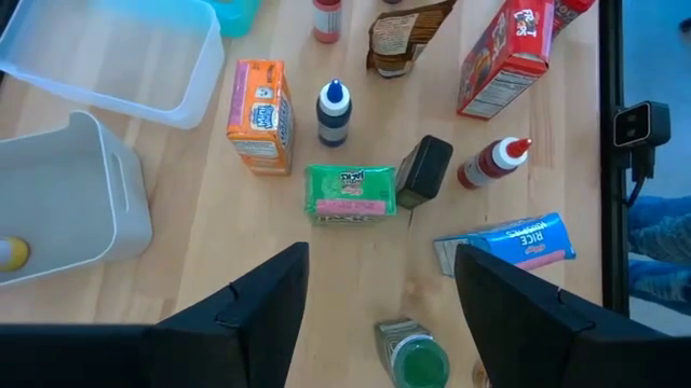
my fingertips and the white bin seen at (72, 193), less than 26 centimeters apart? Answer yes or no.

No.

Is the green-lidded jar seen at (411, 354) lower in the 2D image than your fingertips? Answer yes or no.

Yes.

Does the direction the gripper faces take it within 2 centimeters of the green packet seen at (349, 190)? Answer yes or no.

No.

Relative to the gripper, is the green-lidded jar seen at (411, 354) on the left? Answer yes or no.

No.

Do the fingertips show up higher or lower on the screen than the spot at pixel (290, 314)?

The fingertips are higher in the camera image.

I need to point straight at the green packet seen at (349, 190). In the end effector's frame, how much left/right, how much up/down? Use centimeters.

It's 1.0 centimeters to the left and 3.2 centimeters down in the gripper's frame.

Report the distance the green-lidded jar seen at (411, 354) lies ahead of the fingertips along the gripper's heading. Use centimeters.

Approximately 11.6 centimeters.

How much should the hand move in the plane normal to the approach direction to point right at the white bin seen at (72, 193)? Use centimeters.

The alignment correction needed for the white bin seen at (72, 193) in the gripper's own frame is 30.9 centimeters to the left and 6.8 centimeters down.

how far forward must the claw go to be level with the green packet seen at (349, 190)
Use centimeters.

I'd say 16.1 centimeters.

